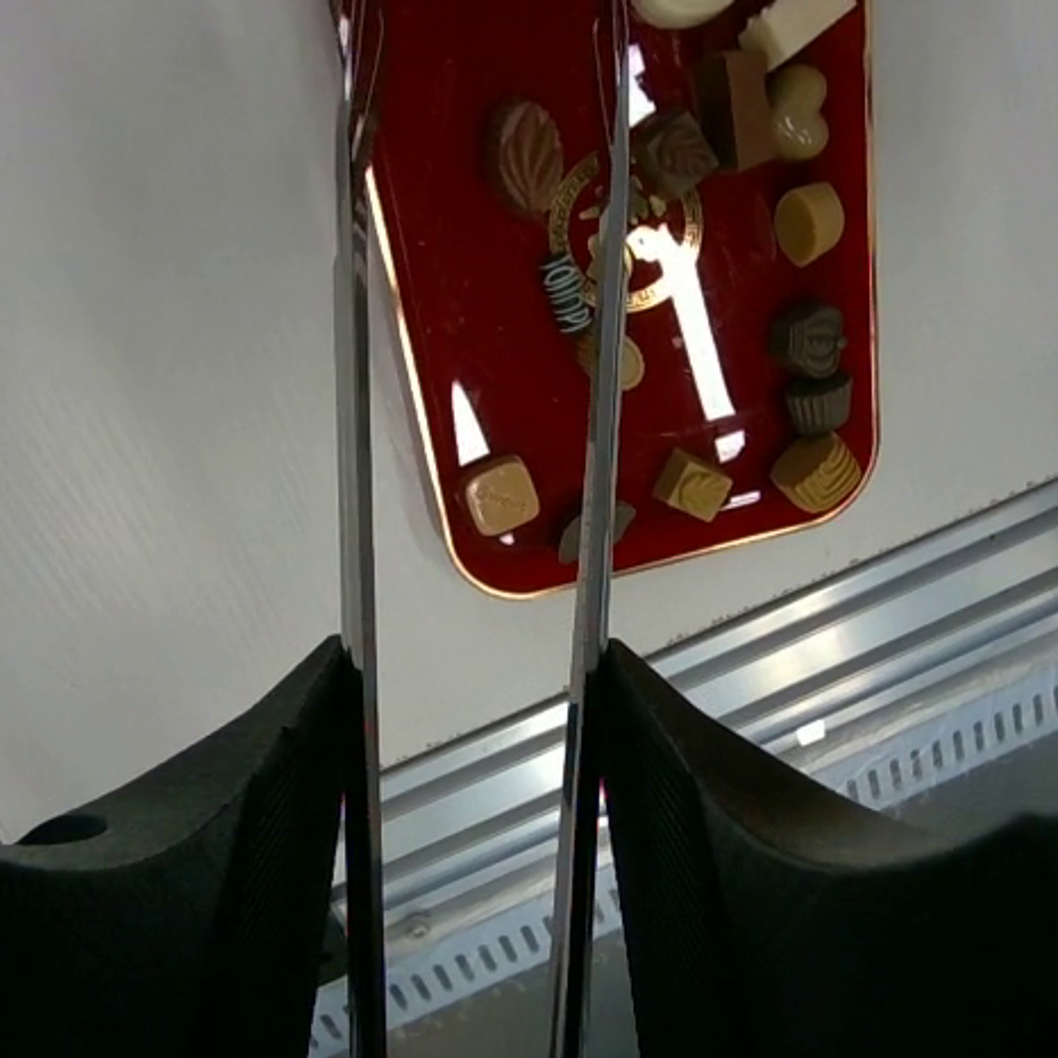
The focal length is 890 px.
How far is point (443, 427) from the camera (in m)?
0.32
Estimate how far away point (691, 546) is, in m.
0.34
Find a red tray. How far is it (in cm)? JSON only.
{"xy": [498, 384], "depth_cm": 31.7}
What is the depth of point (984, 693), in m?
0.41
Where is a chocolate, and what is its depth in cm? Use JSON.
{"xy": [527, 160], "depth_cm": 28.0}
